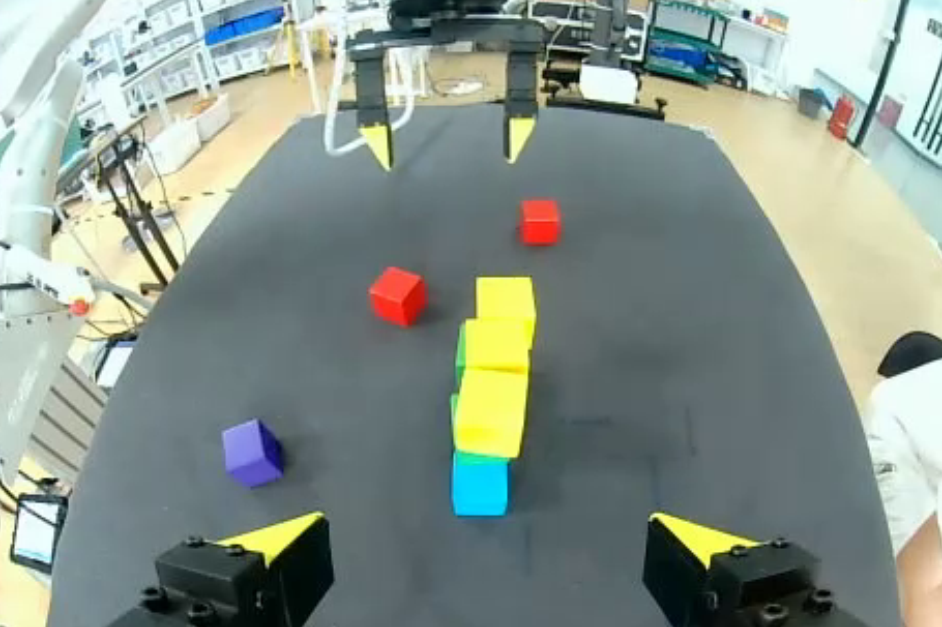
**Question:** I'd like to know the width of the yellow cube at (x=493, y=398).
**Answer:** 0.03 meters

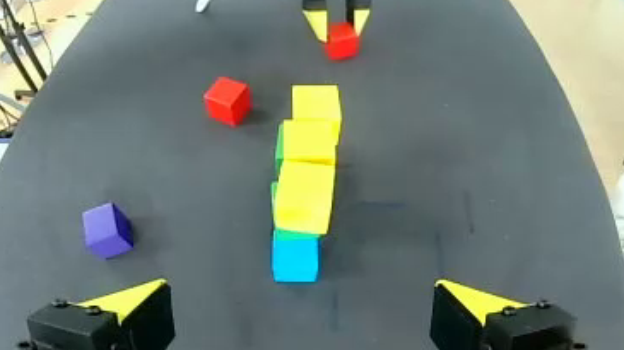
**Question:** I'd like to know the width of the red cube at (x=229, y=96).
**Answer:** 0.04 meters

